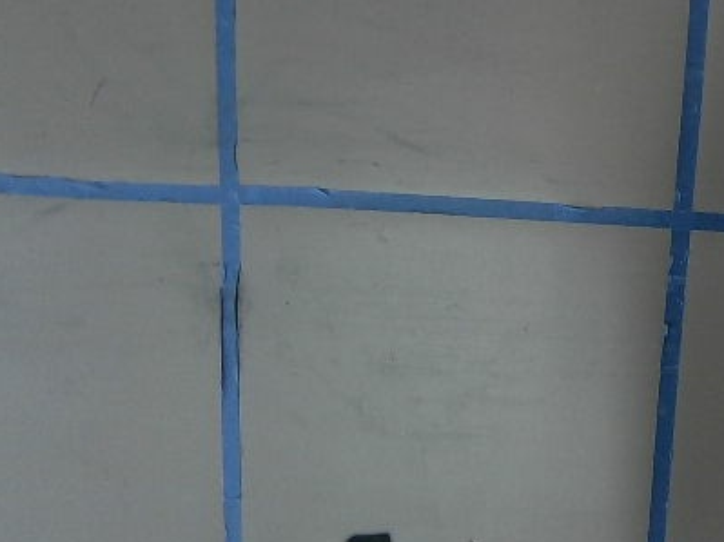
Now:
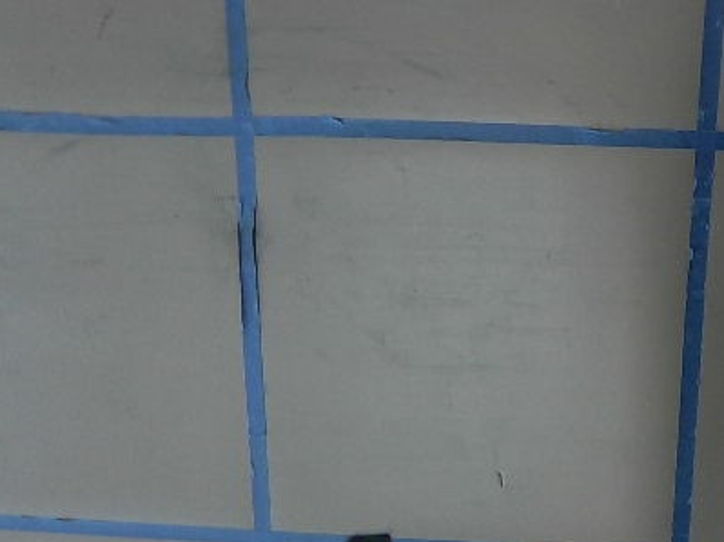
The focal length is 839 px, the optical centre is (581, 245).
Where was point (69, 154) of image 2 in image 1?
[57, 218]
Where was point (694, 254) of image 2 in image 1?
[668, 330]
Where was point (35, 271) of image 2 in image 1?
[17, 330]
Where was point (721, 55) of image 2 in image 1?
[697, 139]
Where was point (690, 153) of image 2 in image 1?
[666, 232]
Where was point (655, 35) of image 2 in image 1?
[635, 118]
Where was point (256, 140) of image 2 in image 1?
[242, 209]
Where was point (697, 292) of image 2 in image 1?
[671, 367]
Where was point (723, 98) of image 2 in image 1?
[699, 180]
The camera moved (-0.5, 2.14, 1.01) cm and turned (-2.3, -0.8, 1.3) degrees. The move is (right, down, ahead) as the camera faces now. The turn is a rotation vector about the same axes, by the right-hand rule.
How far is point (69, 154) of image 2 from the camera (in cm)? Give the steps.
In image 1: (57, 218)
Lens distortion: small
Without the rotation = (57, 218) rotated by (2.3, 0.8, -1.3) degrees = (71, 196)
Disparity in y = 196 − 154 = 42 px
Pixels from centre = 196 − 245 = -49 px
Depth = (focal length × move down − pixels from centre × move ahead) ÷ disparity = (839 × 2.14 − (-49) × 1.01) ÷ 42 = (1795.46 − (-49.49)) ÷ 42 = 1844.95 ÷ 42 = 43.9 cm
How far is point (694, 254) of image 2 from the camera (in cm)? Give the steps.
In image 1: (668, 330)
Lens distortion: small
Without the rotation = (668, 330) rotated by (2.3, 0.8, -1.3) degrees = (681, 294)
Disparity in y = 294 − 254 = 40 px
Pixels from centre = 294 − 245 = 49 px
Depth = (focal length × move down − pixels from centre × move ahead) ÷ disparity = (839 × 2.14 − 49 × 1.01) ÷ 40 = (1795.46 − 49.49) ÷ 40 = 1745.97 ÷ 40 = 43.6 cm
